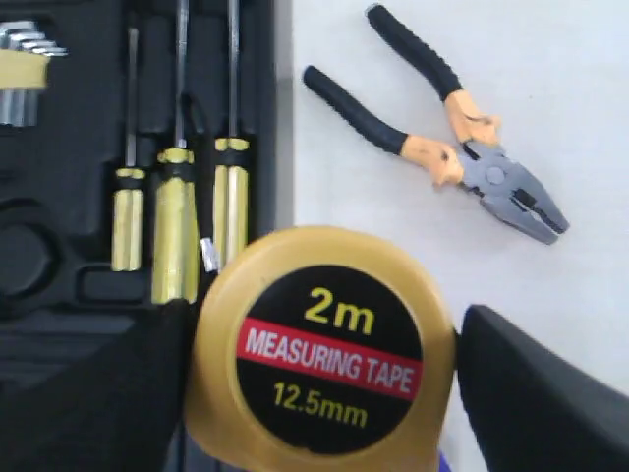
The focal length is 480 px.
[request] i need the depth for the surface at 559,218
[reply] 23.5cm
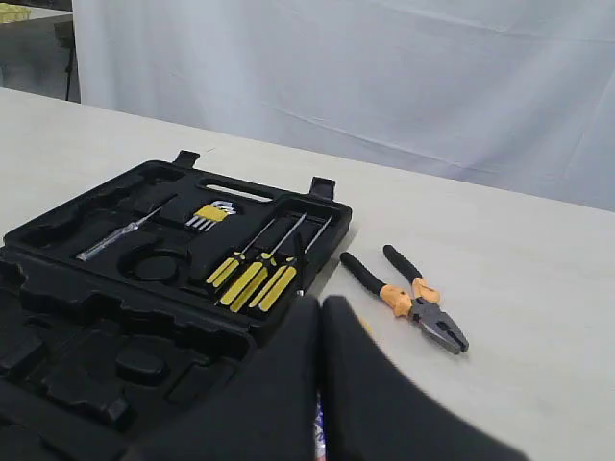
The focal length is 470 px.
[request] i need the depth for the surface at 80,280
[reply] 38.2cm
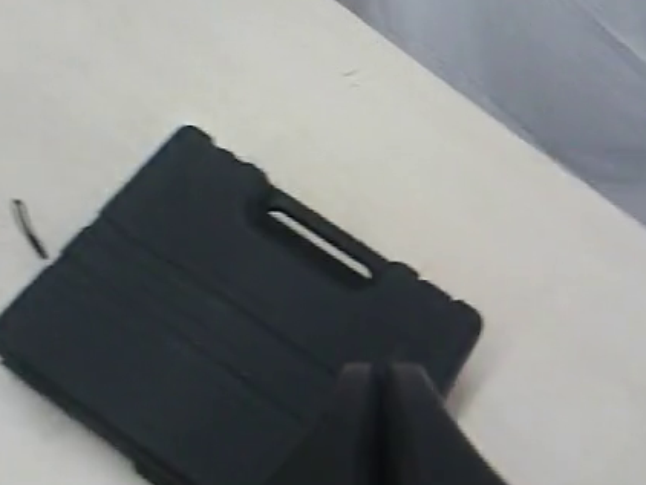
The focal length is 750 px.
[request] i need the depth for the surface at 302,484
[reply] 8.0cm
